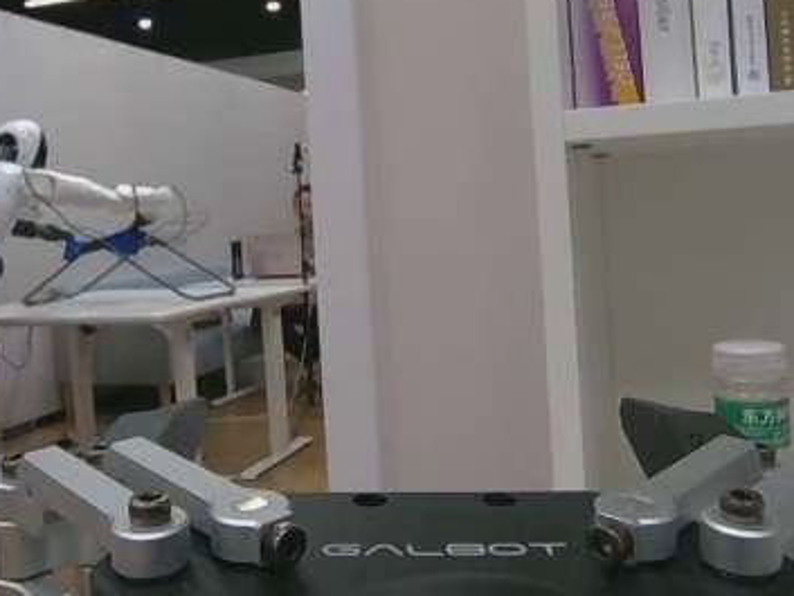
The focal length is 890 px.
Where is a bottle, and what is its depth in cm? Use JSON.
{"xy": [750, 367], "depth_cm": 49.6}
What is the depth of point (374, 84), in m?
0.80
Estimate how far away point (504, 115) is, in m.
0.76
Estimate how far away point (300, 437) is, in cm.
399.2
